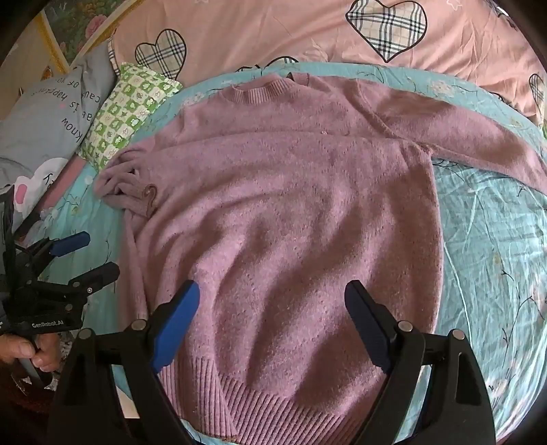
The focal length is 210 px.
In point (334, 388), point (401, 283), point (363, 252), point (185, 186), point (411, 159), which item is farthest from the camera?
point (185, 186)

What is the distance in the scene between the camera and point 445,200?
18.1cm

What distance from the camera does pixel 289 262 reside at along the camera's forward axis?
19.7 cm

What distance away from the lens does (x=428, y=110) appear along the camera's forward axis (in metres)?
0.219

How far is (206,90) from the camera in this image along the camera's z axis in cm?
41.1

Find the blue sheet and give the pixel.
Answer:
[489, 257]

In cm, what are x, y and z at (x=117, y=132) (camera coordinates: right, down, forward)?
(-42.0, -25.8, 42.0)

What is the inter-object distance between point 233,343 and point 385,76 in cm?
49.5

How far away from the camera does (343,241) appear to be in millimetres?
193

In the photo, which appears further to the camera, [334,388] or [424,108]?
[424,108]

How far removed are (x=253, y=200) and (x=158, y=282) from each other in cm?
14.2

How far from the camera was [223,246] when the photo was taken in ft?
0.674

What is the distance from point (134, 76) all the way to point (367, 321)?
28.71 inches

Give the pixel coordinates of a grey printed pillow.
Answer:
[55,113]

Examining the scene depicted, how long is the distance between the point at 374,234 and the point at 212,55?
1.738 feet

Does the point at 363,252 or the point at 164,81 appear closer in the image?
the point at 363,252

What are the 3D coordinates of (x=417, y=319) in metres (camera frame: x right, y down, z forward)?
(0.119, 0.075, 0.129)

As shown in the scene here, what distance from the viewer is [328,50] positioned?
334 mm

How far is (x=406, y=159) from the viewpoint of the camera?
0.213 meters
